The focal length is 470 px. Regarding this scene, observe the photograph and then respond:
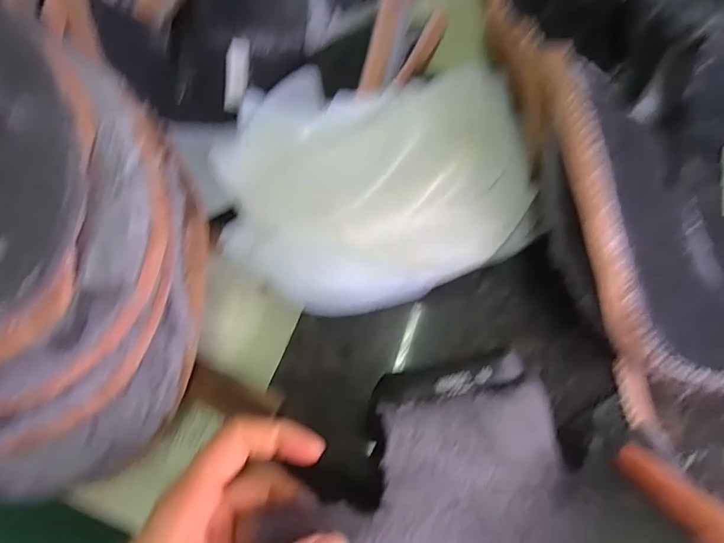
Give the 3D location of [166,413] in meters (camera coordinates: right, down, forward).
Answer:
(-0.112, 0.081, 0.270)

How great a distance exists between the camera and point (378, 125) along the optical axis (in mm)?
330

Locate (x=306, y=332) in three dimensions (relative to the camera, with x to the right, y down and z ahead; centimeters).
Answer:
(-3.6, 4.0, 30.8)

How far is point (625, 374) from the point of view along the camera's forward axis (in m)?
0.291

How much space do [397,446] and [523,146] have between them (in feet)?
0.662

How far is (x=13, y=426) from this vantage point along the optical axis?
8.96 inches

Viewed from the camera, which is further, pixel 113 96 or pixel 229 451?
pixel 113 96

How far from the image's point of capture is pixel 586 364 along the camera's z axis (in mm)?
295

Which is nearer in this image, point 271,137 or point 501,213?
point 501,213

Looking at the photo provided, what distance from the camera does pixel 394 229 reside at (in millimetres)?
289

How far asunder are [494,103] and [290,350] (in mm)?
217

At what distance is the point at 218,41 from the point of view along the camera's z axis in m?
0.361

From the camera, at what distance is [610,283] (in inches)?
10.08

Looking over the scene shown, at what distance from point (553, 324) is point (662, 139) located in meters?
0.126

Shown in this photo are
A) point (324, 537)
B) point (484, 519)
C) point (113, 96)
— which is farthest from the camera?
point (113, 96)

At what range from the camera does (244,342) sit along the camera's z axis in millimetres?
327

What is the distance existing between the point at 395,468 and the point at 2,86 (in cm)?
28.0

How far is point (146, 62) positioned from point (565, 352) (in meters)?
0.353

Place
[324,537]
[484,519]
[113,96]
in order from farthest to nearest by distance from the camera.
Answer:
[113,96]
[484,519]
[324,537]

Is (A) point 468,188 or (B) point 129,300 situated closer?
(B) point 129,300

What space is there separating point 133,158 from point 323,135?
134 millimetres

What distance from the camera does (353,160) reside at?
0.318 meters

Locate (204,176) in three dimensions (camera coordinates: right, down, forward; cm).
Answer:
(-11.2, -6.7, 33.5)
